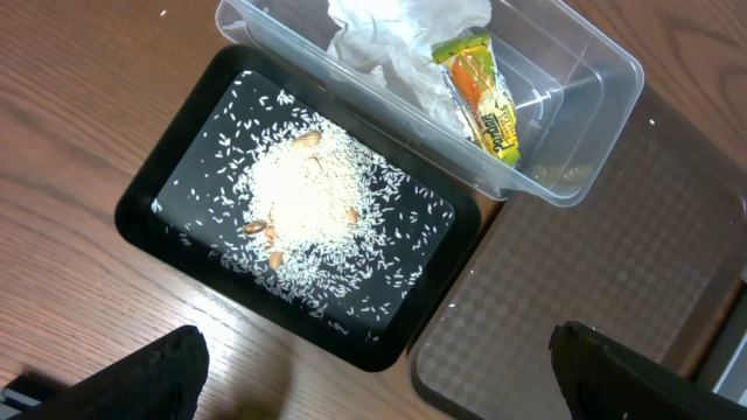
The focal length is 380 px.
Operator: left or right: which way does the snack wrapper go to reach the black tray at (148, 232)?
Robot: Left
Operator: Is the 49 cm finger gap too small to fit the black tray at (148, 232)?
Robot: No
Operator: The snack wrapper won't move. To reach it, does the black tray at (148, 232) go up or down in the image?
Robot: Up
